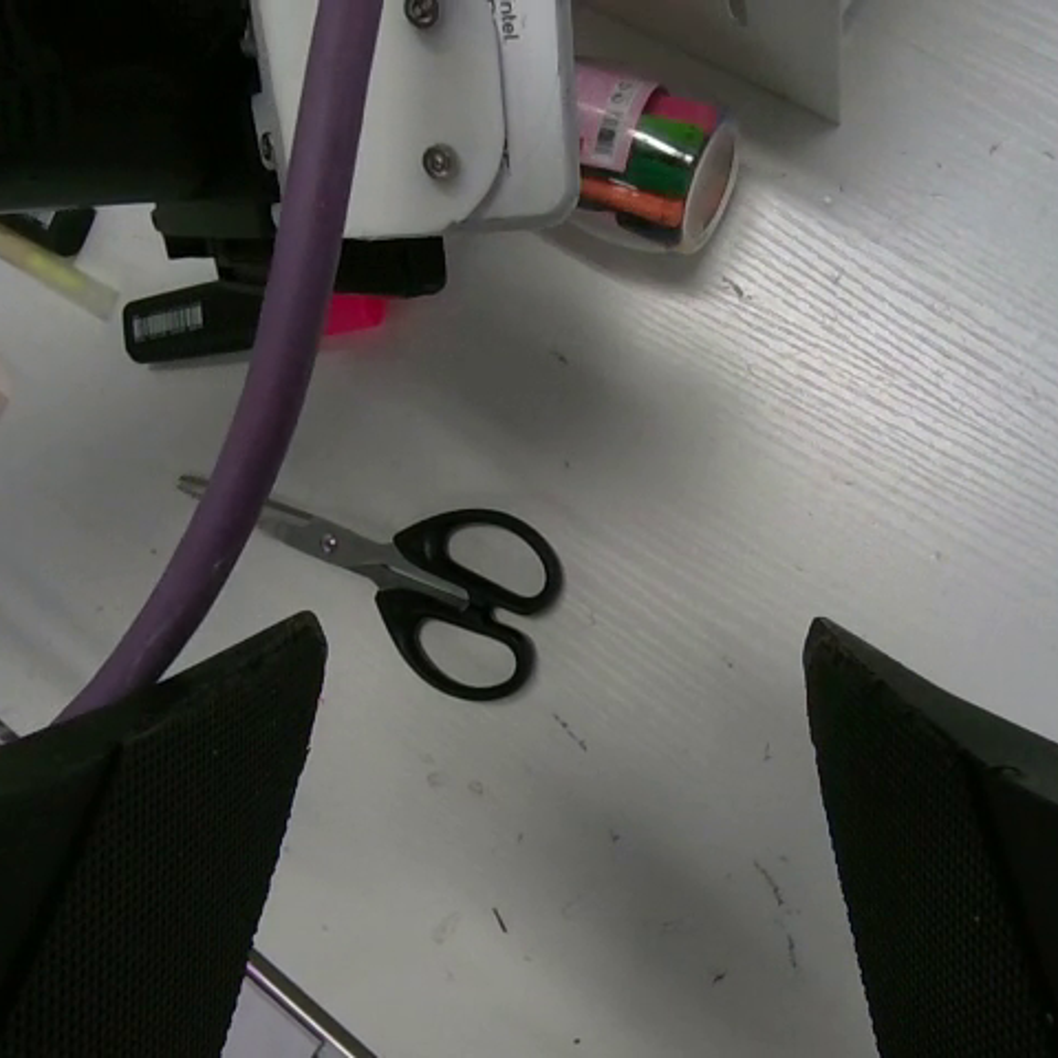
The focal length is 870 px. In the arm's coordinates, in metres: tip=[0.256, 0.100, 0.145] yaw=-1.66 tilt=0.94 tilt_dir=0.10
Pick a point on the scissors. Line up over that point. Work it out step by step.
Scissors: pixel (424, 583)
Going straight down, the gripper lands at: (686, 604)
Gap right in the picture ≈ -0.091 m
Gap up in the picture ≈ 0.006 m
Picture right, in the arm's axes = (cos(yaw), sin(yaw)) = (cos(-1.66), sin(-1.66)) = (-0.089, -0.996)
Picture up, in the arm's axes = (-sin(yaw), cos(yaw)) = (0.996, -0.089)
Move = gap right * picture right + gap up * picture up = -0.091 * (-0.089, -0.996) + 0.006 * (0.996, -0.089) = (0.014, 0.090) m
Target = tip + move = (0.256, 0.100) + (0.014, 0.090) = (0.270, 0.190) m
Distance to move = sqrt(0.014^2 + 0.090^2) = 0.091 m
Lined up already (within 0.02 m)? 0.091 >= 0.02, so no
